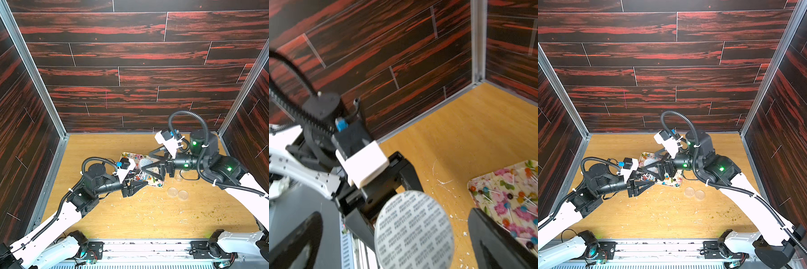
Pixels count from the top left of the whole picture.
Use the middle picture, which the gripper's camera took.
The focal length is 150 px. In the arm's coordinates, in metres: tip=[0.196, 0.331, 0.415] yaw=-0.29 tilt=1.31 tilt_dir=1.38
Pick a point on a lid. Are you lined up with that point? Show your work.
Lid: at (415, 232)
Going straight down, the gripper lands at: (401, 226)
Error right in the picture ≈ 0.008 m
Error up in the picture ≈ -0.003 m
Picture right, in the arm's axes = (cos(yaw), sin(yaw)) = (cos(-0.29), sin(-0.29)) = (0.958, -0.286)
Picture up, in the arm's axes = (-sin(yaw), cos(yaw)) = (0.286, 0.958)
Move = error right · picture right + error up · picture up = 0.008 · (0.958, -0.286) + (-0.003) · (0.286, 0.958) = (0.007, -0.005) m
Goal = tip + move = (0.196, 0.331) + (0.007, -0.005) = (0.203, 0.326) m
Distance to move = √(0.007² + (-0.005)²) = 0.009 m
Lined up (within 0.02 m)? 0.009 < 0.02, so yes
